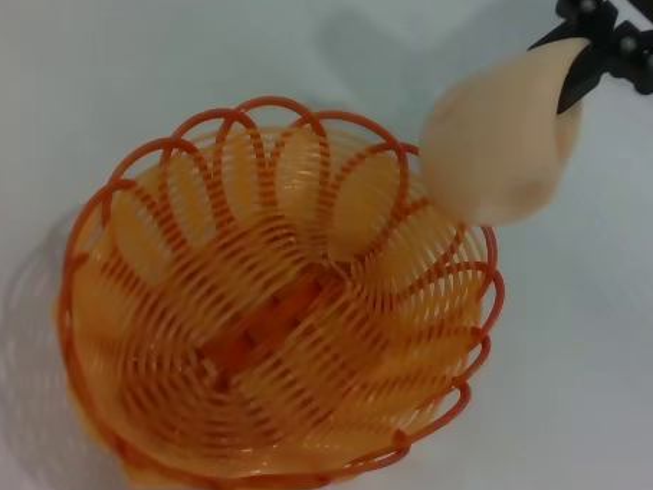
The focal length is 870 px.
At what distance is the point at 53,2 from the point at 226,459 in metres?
0.210

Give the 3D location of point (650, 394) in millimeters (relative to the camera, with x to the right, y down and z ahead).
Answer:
(139, 64, 388)

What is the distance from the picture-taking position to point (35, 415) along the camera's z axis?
0.852ft

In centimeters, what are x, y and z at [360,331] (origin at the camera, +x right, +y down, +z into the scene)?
(1.2, 3.1, 32.0)

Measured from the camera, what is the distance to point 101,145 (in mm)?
329

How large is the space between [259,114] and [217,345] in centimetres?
12.3

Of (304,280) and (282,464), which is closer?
(282,464)

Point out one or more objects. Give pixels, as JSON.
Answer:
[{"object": "basket", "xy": [255, 114]}]

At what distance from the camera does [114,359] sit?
26.8cm

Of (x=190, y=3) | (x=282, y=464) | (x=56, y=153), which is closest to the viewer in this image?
(x=282, y=464)

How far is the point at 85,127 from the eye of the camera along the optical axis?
330 mm

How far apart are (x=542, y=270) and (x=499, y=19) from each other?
0.180 meters

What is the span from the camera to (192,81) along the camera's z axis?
370mm

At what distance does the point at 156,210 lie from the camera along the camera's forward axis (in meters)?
0.291

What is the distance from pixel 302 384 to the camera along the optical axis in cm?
29.5

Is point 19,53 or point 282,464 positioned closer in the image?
point 282,464

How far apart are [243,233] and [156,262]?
4.1 centimetres

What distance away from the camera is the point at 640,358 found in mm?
398
